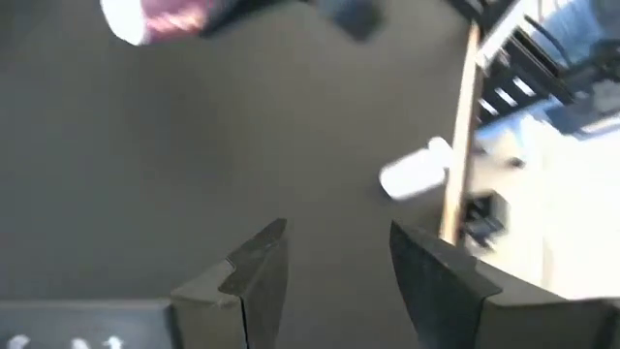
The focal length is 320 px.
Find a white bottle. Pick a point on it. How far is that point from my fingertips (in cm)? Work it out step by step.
Where the fingertips would meet: pixel (341, 232), depth ≈ 11.0 cm
White bottle: pixel (410, 175), depth ≈ 32.4 cm
Ahead = object depth − fingertip depth = 32.4 − 11.0 = 21.4 cm
Right of the fingertips ≈ 9.1 cm
Down from the fingertips ≈ -2.1 cm
Straight-line distance = √(ahead² + right² + down²) = √(21.4² + 9.1² + (-2.1)²) = 23.3 cm
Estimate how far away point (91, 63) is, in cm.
25.1
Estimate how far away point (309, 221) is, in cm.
30.0
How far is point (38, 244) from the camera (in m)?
0.203
